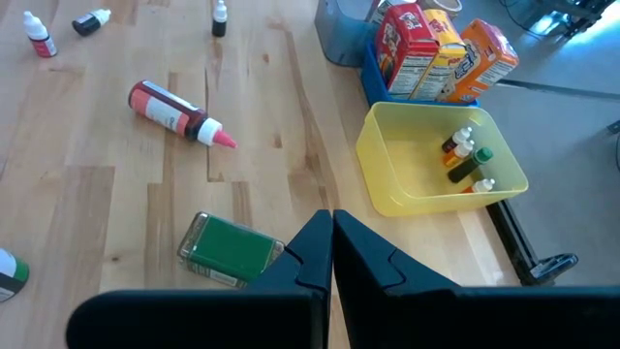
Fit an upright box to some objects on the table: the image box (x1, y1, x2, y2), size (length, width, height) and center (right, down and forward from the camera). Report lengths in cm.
- red bottle with pink tip: [129, 80, 237, 148], [11.8, 2.9, 3.5], [-13.4, -5.4, 33.4] cm
- yellow plastic bin: [356, 103, 528, 216], [19.0, 13.2, 6.5], [15.5, -1.6, 39.3] cm

